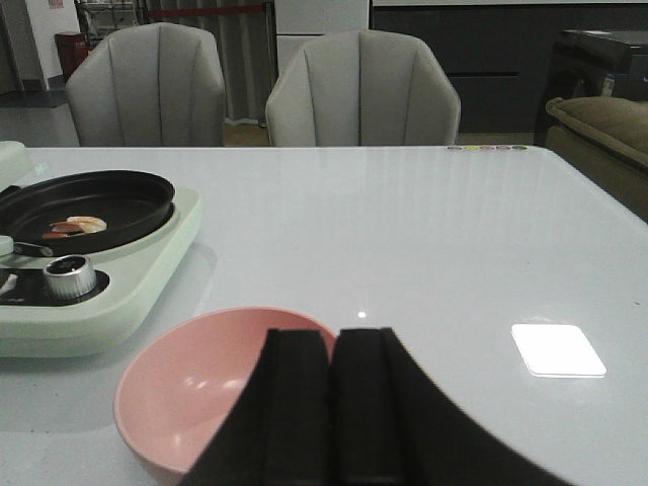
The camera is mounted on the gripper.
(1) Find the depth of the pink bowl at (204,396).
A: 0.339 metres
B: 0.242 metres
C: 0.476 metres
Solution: A
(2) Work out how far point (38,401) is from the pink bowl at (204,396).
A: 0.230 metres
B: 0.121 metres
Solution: B
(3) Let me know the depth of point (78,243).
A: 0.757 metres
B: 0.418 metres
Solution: B
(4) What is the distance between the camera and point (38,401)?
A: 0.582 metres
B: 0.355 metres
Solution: B
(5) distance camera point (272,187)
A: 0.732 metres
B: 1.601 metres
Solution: A
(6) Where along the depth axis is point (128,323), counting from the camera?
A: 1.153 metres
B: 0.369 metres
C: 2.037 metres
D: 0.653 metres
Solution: B
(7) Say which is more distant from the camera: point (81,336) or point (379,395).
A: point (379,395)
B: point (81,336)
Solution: B
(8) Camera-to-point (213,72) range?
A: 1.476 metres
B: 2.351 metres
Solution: A
